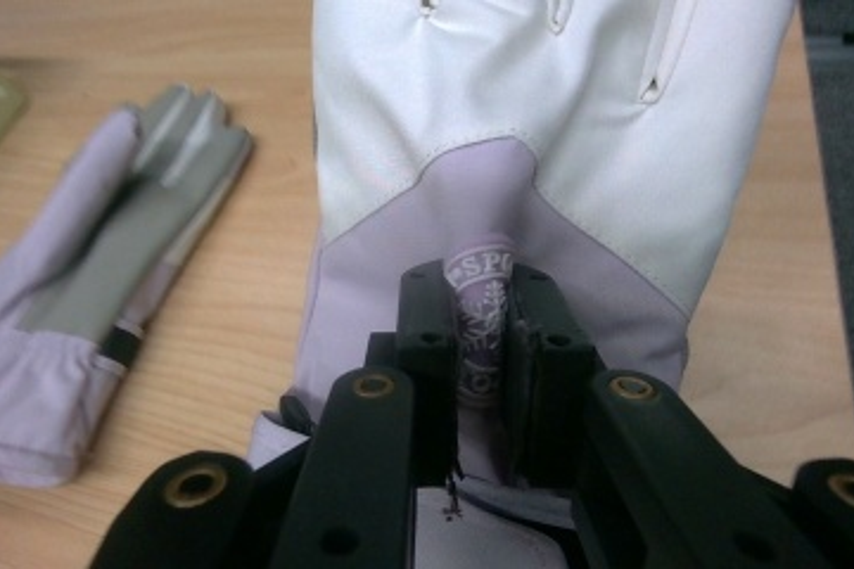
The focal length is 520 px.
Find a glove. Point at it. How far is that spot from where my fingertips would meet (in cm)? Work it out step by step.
Where the fingertips would meet: pixel (462, 314), depth: about 11.2 cm
Glove: pixel (22, 373), depth: about 23.7 cm
Ahead = object depth - fingertip depth = 23.7 - 11.2 = 12.5 cm
Right of the fingertips: about -19.4 cm
Down from the fingertips: about 3.5 cm
Distance = sqrt(ahead^2 + right^2 + down^2) = sqrt(12.5^2 + (-19.4)^2 + 3.5^2) = 23.3 cm
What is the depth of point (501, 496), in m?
0.10
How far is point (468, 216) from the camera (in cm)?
10.5
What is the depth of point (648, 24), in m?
0.11
